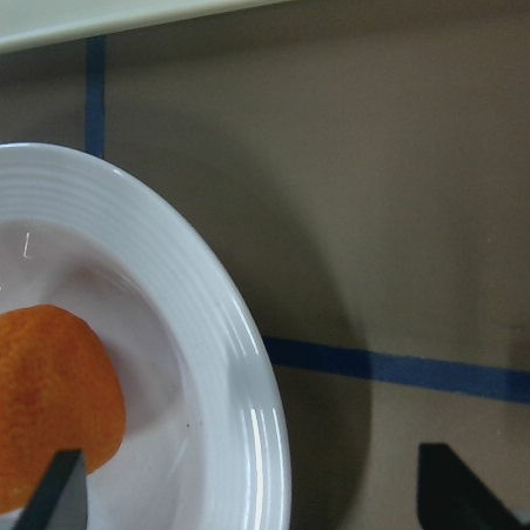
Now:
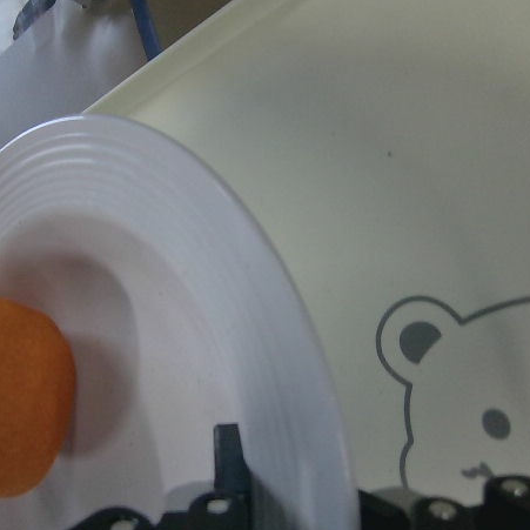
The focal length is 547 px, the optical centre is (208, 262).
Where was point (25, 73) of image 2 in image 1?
out of view
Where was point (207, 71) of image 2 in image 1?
out of view
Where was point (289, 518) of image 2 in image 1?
on the gripper
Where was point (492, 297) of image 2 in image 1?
out of view
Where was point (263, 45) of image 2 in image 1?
out of view
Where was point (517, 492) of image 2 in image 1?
on the gripper
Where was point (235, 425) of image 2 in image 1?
moved
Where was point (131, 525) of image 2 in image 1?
on the gripper
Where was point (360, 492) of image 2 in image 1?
on the gripper
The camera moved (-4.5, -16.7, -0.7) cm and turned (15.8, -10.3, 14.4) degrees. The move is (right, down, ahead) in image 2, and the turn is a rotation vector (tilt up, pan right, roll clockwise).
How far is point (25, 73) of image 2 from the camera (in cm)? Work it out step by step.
Same point in image 1: out of view, so can't triangulate
Estimated depth: about 38.1 cm
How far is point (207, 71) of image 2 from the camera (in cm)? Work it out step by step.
Same point in image 1: out of view, so can't triangulate
Estimated depth: about 28.0 cm
